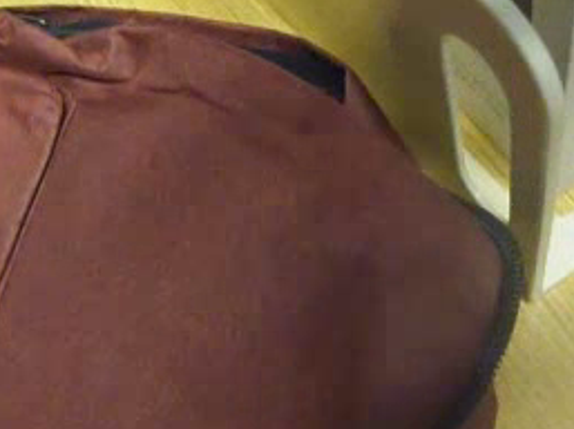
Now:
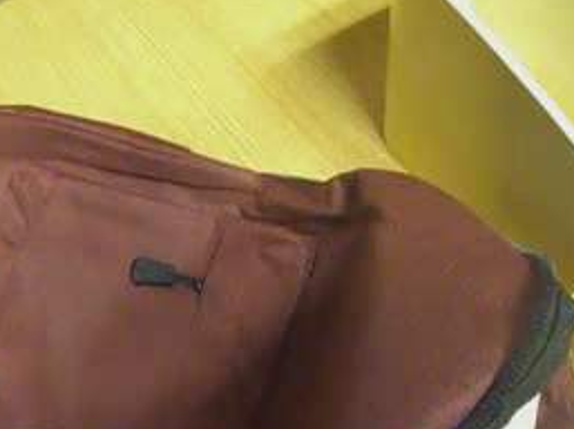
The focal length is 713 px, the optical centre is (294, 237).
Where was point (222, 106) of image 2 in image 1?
out of view
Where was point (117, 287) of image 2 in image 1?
out of view
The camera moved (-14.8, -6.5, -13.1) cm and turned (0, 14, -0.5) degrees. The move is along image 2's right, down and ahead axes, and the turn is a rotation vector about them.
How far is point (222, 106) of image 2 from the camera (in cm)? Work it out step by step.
Same point in image 1: out of view, so can't triangulate
Estimated depth: about 45.5 cm
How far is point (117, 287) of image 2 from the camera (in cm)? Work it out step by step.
Same point in image 1: out of view, so can't triangulate
Estimated depth: about 33.7 cm
